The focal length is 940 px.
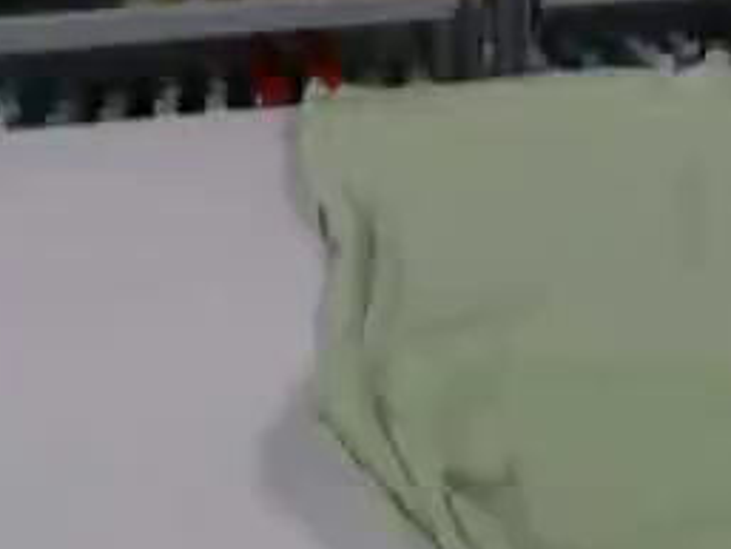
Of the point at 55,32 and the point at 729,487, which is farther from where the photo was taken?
the point at 55,32

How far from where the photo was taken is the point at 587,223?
43.5 centimetres

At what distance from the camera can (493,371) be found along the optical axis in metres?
0.333

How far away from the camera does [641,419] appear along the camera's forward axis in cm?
30.2

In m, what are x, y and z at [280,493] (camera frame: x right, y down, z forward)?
(-0.026, 0.067, 0.285)

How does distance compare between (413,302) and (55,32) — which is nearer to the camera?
(413,302)

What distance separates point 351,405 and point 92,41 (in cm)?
106.8

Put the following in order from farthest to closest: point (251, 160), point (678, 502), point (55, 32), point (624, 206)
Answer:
point (55, 32), point (251, 160), point (624, 206), point (678, 502)

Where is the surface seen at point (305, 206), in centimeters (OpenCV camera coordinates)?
(-2.8, -3.2, 47.5)

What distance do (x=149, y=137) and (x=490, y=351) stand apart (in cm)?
31.0

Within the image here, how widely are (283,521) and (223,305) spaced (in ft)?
0.448

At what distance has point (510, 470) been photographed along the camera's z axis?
0.285 metres

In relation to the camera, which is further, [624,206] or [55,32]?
[55,32]

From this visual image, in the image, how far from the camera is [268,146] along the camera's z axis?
0.552 meters

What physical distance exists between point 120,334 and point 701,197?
277 mm

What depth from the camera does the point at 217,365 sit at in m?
0.351

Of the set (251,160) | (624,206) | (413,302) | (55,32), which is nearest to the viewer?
(413,302)

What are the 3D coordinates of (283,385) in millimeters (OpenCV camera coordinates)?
(-29, 40, 337)

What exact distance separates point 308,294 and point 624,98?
0.285 meters

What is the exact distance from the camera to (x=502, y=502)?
27.3 cm

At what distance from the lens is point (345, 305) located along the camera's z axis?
377 mm

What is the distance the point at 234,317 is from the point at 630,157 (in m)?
0.242

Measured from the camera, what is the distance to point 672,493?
0.269 metres
